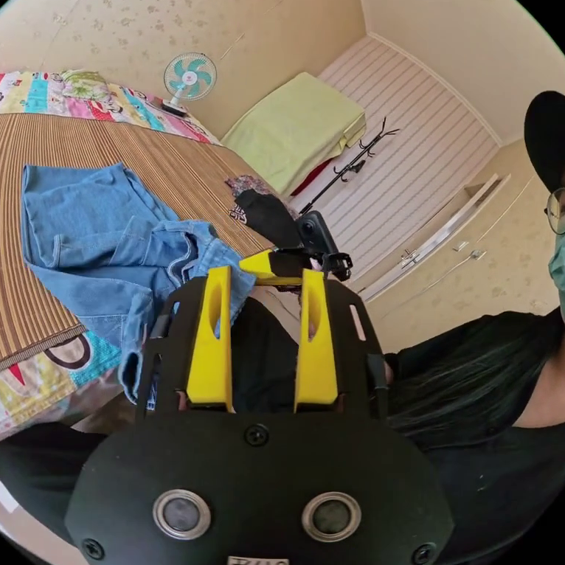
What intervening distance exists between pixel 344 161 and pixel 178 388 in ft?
8.025

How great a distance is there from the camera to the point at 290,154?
70.60 inches

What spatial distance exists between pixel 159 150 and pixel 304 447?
1026 mm

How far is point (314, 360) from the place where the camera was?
75 mm

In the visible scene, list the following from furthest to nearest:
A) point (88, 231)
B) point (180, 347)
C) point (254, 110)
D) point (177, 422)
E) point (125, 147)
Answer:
point (254, 110), point (125, 147), point (88, 231), point (180, 347), point (177, 422)

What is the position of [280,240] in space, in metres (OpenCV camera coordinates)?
(-0.007, -0.182, 0.884)

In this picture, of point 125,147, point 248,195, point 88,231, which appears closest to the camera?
point 88,231

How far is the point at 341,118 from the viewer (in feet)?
5.323

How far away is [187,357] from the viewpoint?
0.070 meters

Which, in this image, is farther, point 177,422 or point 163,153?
point 163,153

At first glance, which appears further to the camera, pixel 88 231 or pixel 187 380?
pixel 88 231

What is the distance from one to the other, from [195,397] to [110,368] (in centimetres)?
33.7

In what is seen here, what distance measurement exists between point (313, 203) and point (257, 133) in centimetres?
96.2

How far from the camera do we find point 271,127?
1.756 meters

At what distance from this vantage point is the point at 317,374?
0.071 metres

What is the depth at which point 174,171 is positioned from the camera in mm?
676

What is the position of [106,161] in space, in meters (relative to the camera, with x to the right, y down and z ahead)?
(-0.549, -0.378, 0.436)

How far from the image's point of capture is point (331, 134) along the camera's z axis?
168.0 centimetres

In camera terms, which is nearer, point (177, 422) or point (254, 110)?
point (177, 422)

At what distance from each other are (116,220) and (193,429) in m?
0.505

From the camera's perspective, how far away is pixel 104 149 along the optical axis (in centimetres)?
45.0

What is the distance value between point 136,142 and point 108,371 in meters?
0.856

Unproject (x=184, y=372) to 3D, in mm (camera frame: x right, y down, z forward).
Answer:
(-35, 33, 66)
